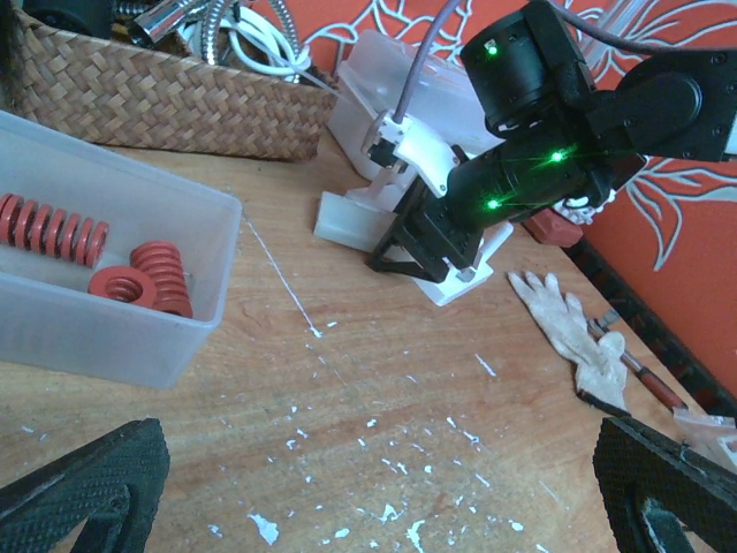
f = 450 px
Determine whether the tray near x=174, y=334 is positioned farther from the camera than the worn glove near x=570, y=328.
No

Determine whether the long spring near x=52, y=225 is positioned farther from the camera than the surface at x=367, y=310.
No

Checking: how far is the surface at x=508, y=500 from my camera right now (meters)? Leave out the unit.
0.322

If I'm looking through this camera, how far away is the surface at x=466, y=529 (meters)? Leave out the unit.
0.288

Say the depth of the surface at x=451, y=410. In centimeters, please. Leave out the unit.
35.7

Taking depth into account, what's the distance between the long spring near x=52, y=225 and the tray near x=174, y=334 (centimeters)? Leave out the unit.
11.3

